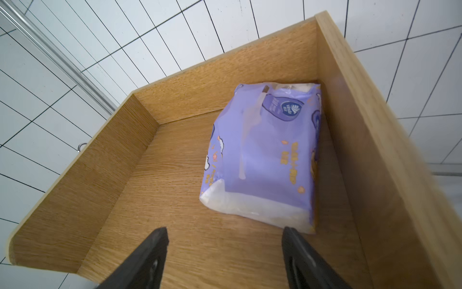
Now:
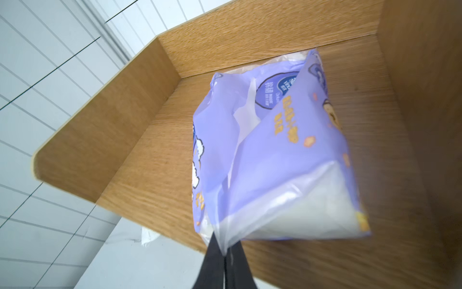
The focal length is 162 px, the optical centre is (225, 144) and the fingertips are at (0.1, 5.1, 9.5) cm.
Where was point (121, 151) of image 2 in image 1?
[102, 211]
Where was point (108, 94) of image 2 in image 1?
[86, 159]
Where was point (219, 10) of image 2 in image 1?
[187, 72]
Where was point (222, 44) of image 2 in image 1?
[193, 96]
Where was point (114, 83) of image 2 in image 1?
[92, 147]
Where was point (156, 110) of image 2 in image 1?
[136, 161]
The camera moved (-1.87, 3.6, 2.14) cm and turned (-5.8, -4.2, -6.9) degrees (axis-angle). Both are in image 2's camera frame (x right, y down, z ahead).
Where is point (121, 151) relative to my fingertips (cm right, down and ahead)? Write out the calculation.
Same point in image 1: (102, 211)
Lens distortion: small, but non-square pixels can throw off triangulation
Estimated depth ≈ 23.5 cm
Right of the camera ≈ -15.2 cm
Down from the camera ≈ 0.9 cm
From the fingertips = (right, down, depth) - fingertips = (-15.2, 0.9, 23.5) - (0.1, 5.1, 9.5) = (-15.3, -4.2, 14.0) cm
Would the fingertips close on that exact spot? no
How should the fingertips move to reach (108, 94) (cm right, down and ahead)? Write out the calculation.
Same point in image 1: (86, 159)
Lens distortion: small, but non-square pixels can throw off triangulation
Estimated depth ≈ 22.1 cm
Right of the camera ≈ -16.1 cm
Down from the camera ≈ -6.4 cm
From the fingertips = (right, down, depth) - fingertips = (-16.1, -6.4, 22.1) - (0.1, 5.1, 9.5) = (-16.2, -11.5, 12.6) cm
Would the fingertips close on that exact spot? no
